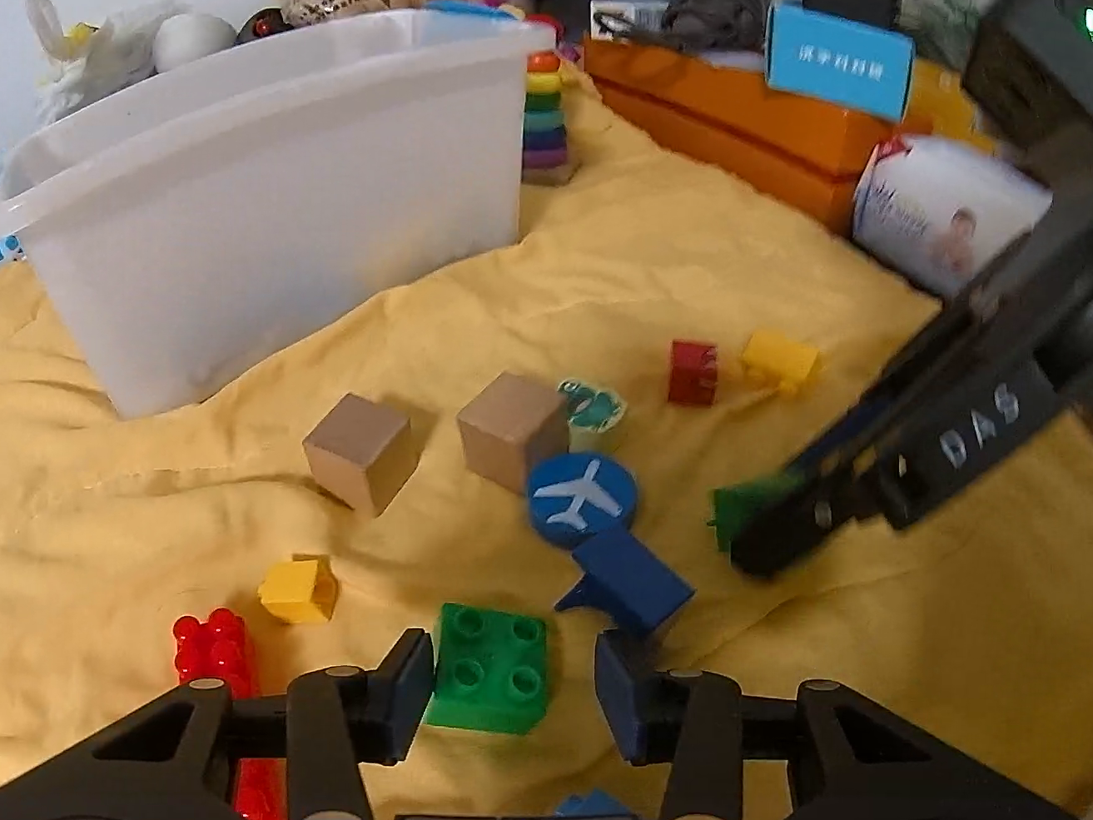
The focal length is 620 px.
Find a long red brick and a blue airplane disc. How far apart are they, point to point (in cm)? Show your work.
Long red brick: pixel (215, 648), depth ≈ 16.5 cm
Blue airplane disc: pixel (579, 499), depth ≈ 20.8 cm
Gap in the image plane ≈ 11.9 cm
Depth gap = 20.8 − 16.5 = 4.3 cm
Straight-line distance = √(gap in the image plane² + depth gap²) = √(11.9² + 4.3²) = 12.7 cm
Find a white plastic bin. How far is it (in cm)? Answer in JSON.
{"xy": [264, 205], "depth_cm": 21.9}
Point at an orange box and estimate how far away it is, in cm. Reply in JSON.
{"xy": [746, 130], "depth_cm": 37.1}
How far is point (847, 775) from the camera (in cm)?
6.6
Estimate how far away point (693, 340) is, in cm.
27.4
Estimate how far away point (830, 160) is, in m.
0.322
